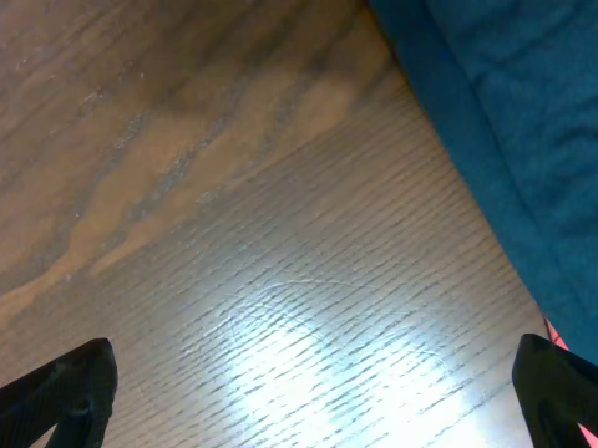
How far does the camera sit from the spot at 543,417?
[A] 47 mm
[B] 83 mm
[B] 83 mm
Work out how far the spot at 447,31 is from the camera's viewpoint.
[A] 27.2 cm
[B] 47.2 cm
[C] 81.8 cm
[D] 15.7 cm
[D] 15.7 cm
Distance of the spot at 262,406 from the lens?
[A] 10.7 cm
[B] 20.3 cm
[B] 20.3 cm
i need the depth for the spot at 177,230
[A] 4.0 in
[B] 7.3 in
[B] 7.3 in
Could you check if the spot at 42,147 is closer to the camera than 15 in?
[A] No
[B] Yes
[B] Yes
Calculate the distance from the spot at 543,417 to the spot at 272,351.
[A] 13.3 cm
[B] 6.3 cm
[A] 13.3 cm
